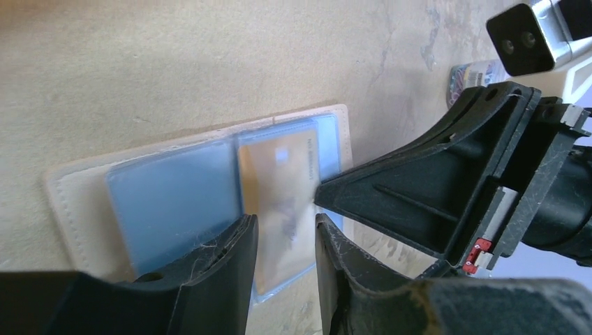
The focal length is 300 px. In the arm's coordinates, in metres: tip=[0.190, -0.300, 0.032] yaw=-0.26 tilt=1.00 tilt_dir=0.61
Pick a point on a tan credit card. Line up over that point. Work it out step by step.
Tan credit card: at (278, 160)
Where the gripper would land: (254, 211)
Error right in the picture ≈ 0.012 m
Error up in the picture ≈ 0.027 m
Picture right, in the arm's axes = (cos(yaw), sin(yaw)) = (cos(-0.26), sin(-0.26)) = (0.966, -0.257)
Picture up, in the arm's axes = (-sin(yaw), cos(yaw)) = (0.257, 0.966)
Move = error right * picture right + error up * picture up = 0.012 * (0.966, -0.257) + 0.027 * (0.257, 0.966) = (0.019, 0.023) m
Goal = tip + move = (0.190, -0.300) + (0.019, 0.023) = (0.209, -0.277) m
Distance to move = sqrt(0.019^2 + 0.023^2) = 0.030 m
Lined up before the move (within 0.02 m)? 0.030 >= 0.02, so no
